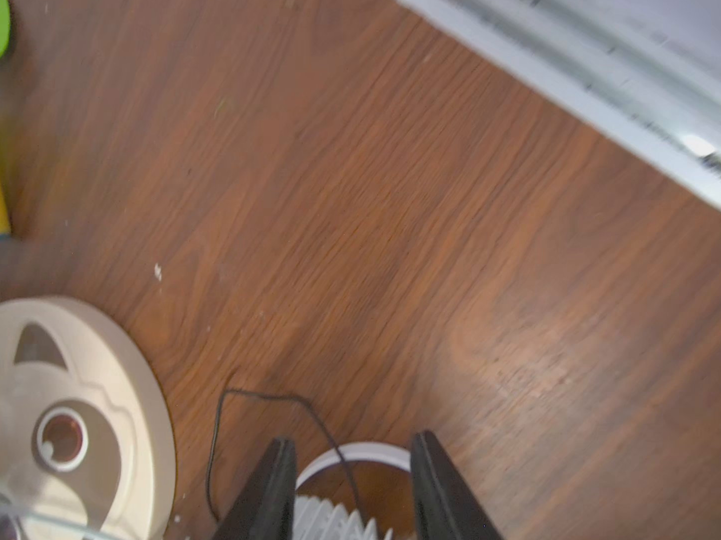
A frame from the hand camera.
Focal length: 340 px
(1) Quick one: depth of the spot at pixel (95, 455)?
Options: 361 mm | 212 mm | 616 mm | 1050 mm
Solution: 212 mm
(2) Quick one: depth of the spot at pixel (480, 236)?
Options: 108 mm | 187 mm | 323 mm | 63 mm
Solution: 187 mm
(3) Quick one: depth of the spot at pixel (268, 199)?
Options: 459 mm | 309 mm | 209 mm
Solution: 209 mm
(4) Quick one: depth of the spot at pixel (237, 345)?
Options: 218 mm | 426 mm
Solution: 218 mm
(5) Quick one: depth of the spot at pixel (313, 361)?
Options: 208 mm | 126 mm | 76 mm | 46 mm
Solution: 208 mm
